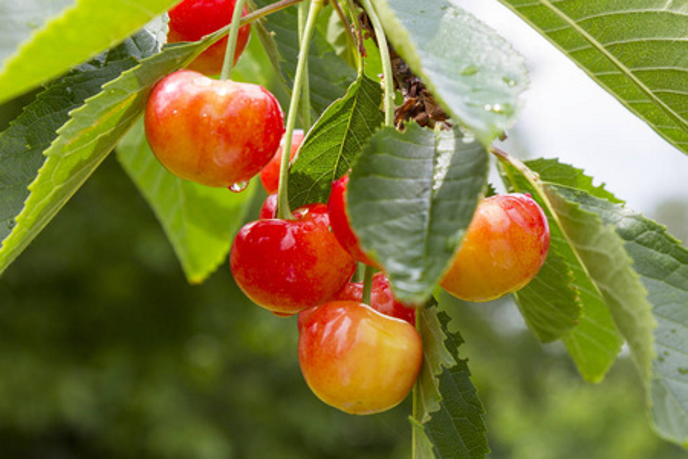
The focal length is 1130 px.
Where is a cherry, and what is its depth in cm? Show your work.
Location: (213, 127)
Edge pixels: (146, 113), (279, 141)
Size in pixels = √((279 − 146)² + (141 − 113)²) = 136 px
Physical size ≈ 2.2 cm
Depth = focal length × physical size ÷ size in pixels = 1130 × 2.2 ÷ 136 = 18.3 cm
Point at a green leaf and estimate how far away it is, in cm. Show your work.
Location: (577, 289)
Edge pixels: (534, 161), (593, 381)
Size in pixels = √((593 − 534)² + (381 − 161)²) = 228 px
Physical size ≈ 4.5 cm
Depth = focal length × physical size ÷ size in pixels = 1130 × 4.5 ÷ 228 = 22.3 cm
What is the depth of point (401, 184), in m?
0.166
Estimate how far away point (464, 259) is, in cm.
17.9
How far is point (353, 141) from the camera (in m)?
0.202
